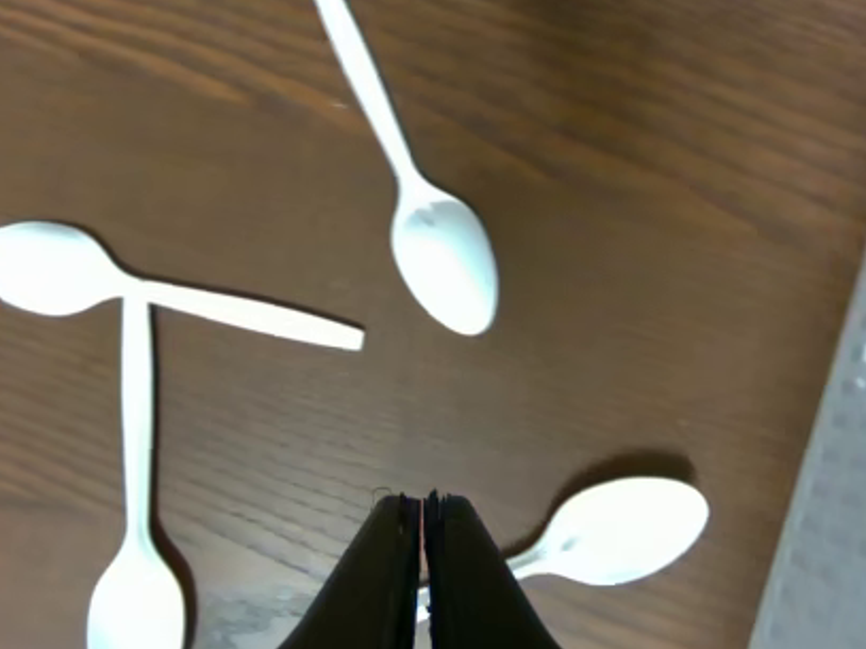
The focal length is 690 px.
**Question:** longest dimension the nearby spoon
I need it in centimetres. Tell me briefly.
**Answer:** Best guess, 6.1cm.

**Question:** how far away is the nearby spoon from the camera in this shot
I need it in centimetres. Tell me briefly.
**Answer:** Looks like 26.6cm.

